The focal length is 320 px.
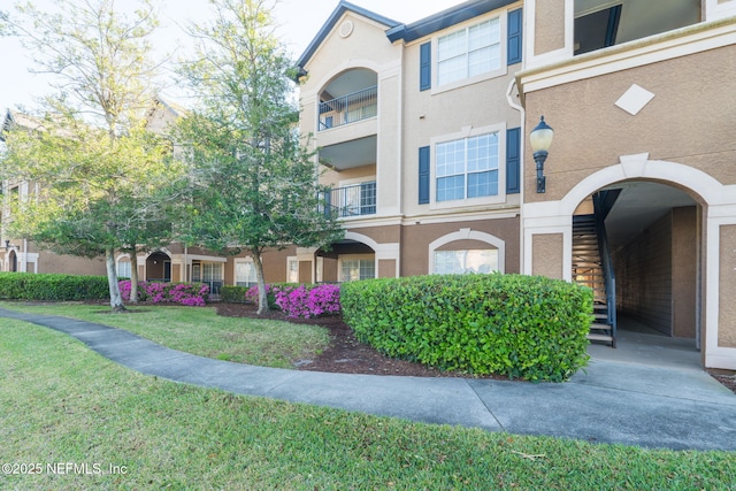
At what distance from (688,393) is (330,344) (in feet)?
18.5

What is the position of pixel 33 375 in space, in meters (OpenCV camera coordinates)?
(-4.79, 1.86, 4.65)

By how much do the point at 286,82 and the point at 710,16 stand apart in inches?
401

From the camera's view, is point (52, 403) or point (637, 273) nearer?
point (52, 403)

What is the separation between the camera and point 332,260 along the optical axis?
15.4 metres

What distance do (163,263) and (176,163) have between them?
45.6ft

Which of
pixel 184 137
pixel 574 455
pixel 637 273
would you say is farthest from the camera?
pixel 637 273

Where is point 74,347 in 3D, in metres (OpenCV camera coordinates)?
(-5.43, 1.89, 5.99)

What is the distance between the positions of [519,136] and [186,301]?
15.0 m

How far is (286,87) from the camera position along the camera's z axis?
10953mm

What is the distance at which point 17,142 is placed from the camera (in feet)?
32.5

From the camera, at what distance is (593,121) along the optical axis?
598 cm

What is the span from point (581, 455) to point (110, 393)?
5.04 metres

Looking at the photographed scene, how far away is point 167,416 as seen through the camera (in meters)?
3.38

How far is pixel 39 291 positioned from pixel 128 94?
1084cm

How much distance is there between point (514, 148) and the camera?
31.6ft

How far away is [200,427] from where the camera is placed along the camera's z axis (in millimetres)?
3160

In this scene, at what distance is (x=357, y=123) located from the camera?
12.4 meters

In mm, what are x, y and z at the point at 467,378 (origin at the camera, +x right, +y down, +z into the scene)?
(1411, 1892, 4602)

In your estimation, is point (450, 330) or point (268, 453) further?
point (450, 330)

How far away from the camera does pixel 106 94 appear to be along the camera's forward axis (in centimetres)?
1116

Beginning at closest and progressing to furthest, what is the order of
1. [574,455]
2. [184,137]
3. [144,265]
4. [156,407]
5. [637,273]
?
1. [574,455]
2. [156,407]
3. [184,137]
4. [637,273]
5. [144,265]

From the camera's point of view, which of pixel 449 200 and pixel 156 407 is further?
pixel 449 200
